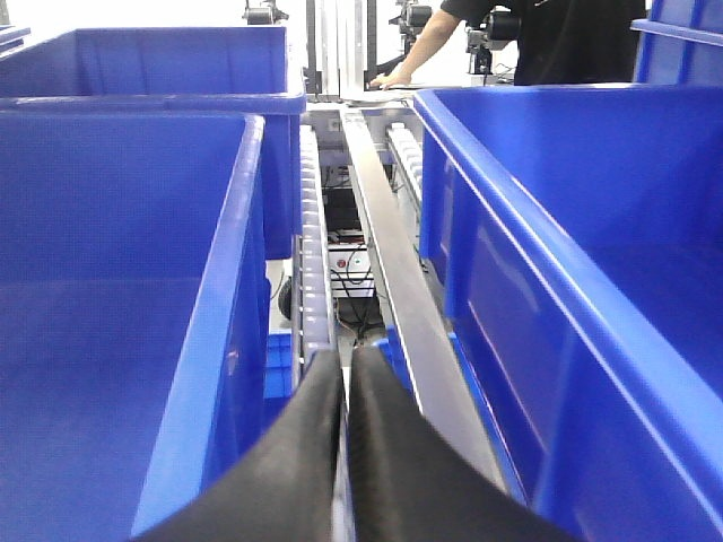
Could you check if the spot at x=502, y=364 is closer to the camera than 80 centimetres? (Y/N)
Y
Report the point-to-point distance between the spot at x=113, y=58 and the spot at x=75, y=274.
50.2 centimetres
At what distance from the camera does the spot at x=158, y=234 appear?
49.5 centimetres
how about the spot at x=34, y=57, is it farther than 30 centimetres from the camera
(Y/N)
Y
